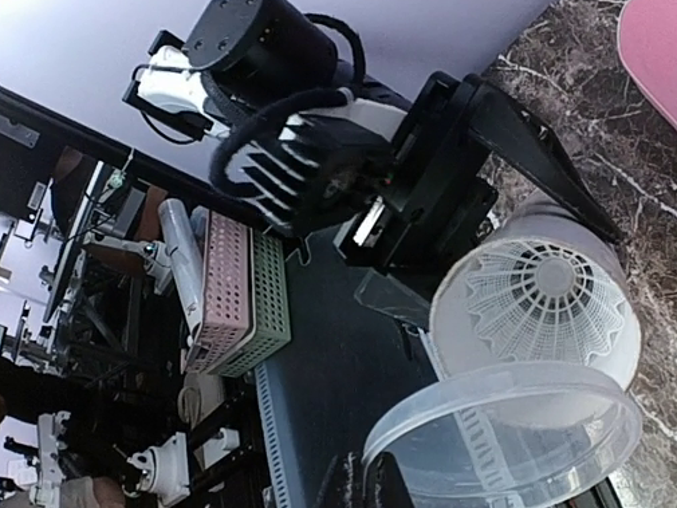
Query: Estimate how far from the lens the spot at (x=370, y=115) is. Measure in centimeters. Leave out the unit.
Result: 20.8
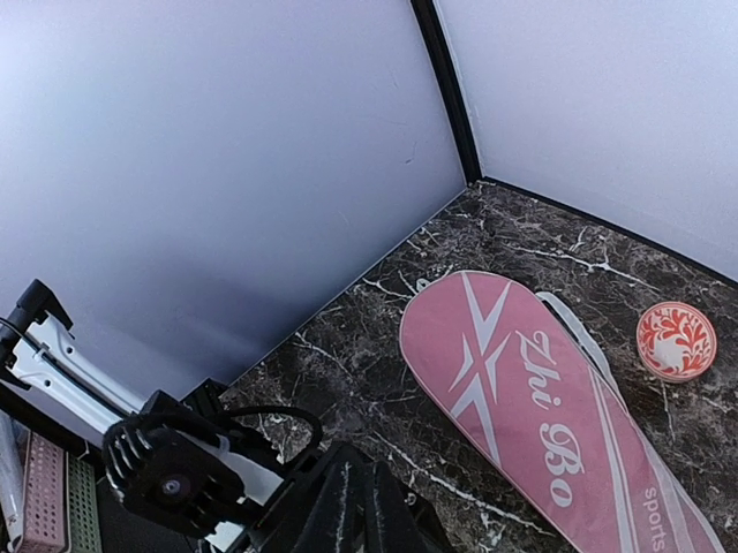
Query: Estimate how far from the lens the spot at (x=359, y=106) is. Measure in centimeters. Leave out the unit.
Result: 65.9
